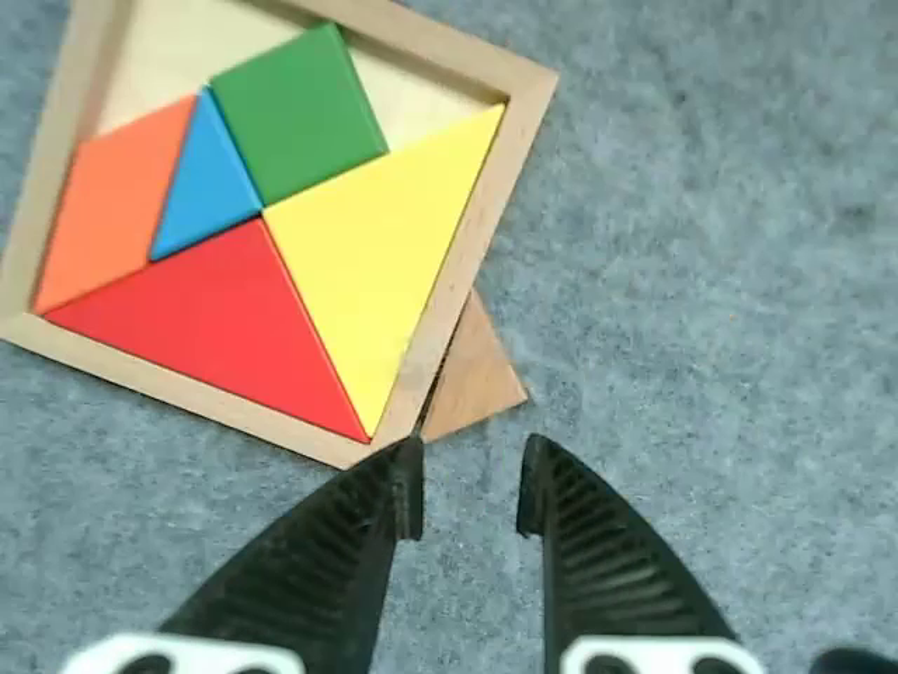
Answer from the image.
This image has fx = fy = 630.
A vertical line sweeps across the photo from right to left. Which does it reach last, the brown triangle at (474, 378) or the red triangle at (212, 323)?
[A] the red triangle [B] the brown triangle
A
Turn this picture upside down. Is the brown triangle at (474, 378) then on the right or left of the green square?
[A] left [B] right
A
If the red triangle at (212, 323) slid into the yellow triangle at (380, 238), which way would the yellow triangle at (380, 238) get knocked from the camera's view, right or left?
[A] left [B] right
B
